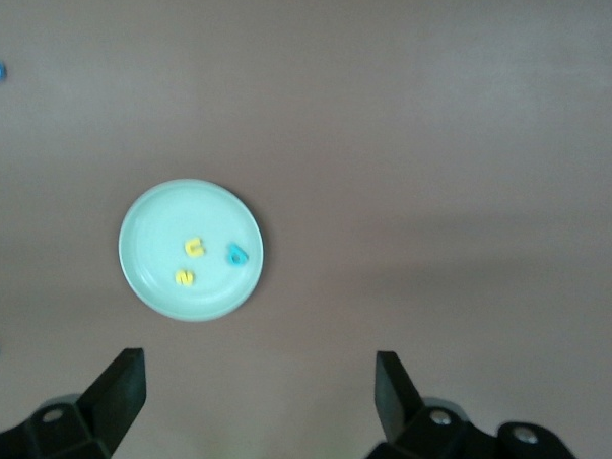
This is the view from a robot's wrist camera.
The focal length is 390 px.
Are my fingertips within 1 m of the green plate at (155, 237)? Yes.
